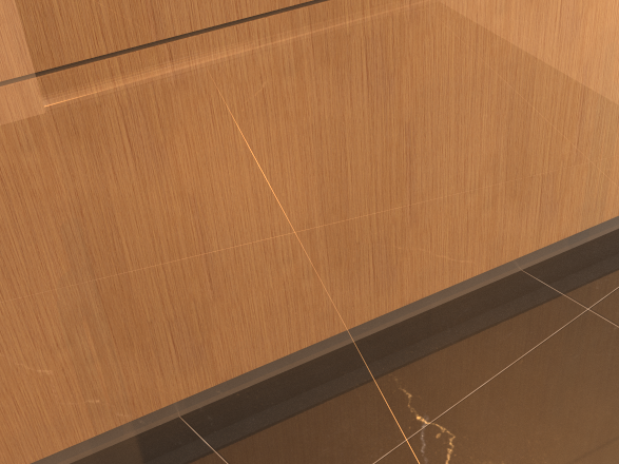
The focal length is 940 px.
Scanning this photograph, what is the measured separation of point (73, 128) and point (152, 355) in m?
0.11

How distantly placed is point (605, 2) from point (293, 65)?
0.15 m

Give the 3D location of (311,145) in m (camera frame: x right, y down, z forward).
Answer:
(0.00, -0.03, 0.37)

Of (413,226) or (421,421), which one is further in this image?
(421,421)

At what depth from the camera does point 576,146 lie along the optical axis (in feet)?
1.48

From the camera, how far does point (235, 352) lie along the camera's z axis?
41 cm

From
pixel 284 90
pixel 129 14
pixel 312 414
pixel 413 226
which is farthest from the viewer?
pixel 312 414

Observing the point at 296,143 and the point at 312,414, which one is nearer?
the point at 296,143

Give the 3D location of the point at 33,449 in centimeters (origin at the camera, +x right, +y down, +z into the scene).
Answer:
(-11, 9, 38)

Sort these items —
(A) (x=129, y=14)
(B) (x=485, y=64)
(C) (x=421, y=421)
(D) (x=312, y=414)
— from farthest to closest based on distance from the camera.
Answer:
1. (C) (x=421, y=421)
2. (D) (x=312, y=414)
3. (B) (x=485, y=64)
4. (A) (x=129, y=14)

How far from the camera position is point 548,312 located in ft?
1.67

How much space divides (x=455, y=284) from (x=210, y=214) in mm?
147

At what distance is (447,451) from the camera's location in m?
0.53

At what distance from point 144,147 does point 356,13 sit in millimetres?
92

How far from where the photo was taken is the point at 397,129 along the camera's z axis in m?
0.39

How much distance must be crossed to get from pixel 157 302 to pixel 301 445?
13 centimetres

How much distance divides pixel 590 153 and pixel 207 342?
210mm

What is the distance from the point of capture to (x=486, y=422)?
0.53m

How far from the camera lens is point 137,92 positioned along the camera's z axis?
32 cm

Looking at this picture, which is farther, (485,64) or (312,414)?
(312,414)

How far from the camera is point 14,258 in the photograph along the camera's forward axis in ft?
1.10

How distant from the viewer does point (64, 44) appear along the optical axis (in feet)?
1.00

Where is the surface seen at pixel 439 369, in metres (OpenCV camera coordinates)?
(0.07, 0.07, 0.49)
